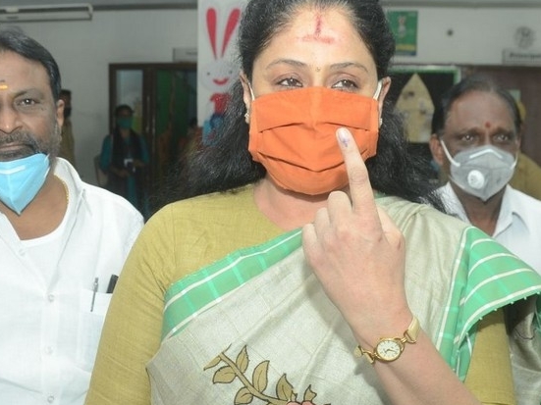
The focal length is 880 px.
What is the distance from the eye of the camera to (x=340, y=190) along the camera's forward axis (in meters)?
1.17

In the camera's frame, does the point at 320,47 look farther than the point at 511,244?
No

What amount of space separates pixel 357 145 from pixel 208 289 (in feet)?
0.90

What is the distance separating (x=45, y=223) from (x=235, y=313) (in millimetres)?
782

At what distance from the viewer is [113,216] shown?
1795mm

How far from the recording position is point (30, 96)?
1.86 metres

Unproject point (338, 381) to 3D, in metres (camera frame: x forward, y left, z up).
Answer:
(1.04, -0.08, -0.21)

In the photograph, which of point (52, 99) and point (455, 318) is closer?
point (455, 318)

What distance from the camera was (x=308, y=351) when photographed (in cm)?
106

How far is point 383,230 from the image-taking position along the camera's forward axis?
0.99 metres

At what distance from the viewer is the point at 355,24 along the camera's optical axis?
1.19 meters

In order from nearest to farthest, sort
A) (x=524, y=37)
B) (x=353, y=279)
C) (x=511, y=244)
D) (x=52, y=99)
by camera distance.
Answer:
(x=353, y=279), (x=52, y=99), (x=511, y=244), (x=524, y=37)

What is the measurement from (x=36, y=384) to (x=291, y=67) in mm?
819

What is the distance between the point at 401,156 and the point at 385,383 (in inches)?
17.4

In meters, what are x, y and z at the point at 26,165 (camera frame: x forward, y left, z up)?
(1.72, 0.48, 0.07)

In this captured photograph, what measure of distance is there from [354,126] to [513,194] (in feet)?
4.61

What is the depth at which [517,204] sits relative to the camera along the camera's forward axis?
7.87 feet

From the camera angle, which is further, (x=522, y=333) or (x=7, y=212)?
(x=7, y=212)

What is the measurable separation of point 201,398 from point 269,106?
384mm

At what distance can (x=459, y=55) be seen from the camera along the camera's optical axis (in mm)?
8800

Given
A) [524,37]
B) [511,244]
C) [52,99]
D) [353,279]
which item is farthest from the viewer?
[524,37]

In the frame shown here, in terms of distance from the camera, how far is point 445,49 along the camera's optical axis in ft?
28.9

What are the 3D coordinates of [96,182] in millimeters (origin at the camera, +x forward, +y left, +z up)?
(9743, 1914, 212)
